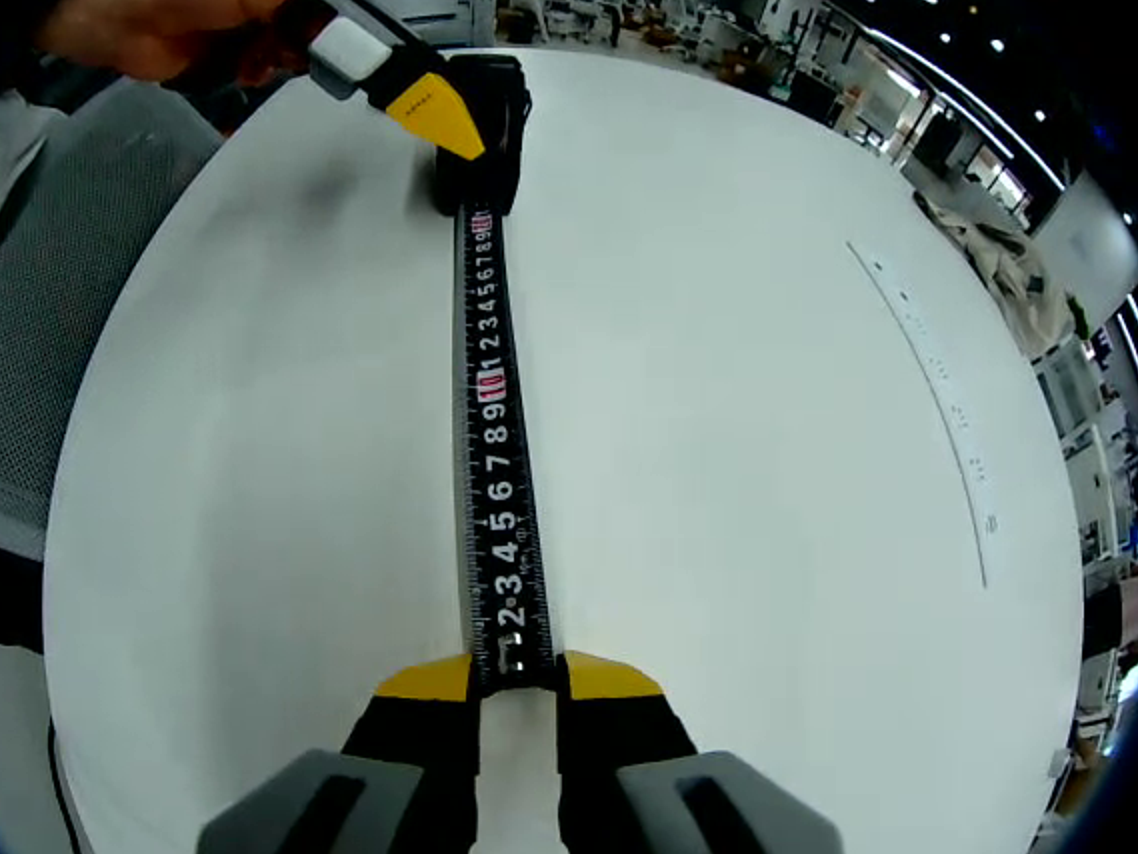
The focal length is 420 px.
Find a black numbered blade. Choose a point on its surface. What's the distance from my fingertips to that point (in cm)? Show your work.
Where the fingertips would meet: at (534, 650), depth ≈ 12.5 cm
Black numbered blade: at (511, 643), depth ≈ 11.3 cm
Ahead = object depth - fingertip depth = 11.3 - 12.5 = -1.2 cm
Right of the fingertips ≈ -0.7 cm
Down from the fingertips ≈ -0.8 cm
Distance = sqrt(ahead^2 + right^2 + down^2) = sqrt((-1.2)^2 + (-0.7)^2 + (-0.8)^2) = 1.6 cm
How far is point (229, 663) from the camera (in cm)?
11.5
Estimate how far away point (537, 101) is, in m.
0.288
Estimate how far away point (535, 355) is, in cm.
17.1
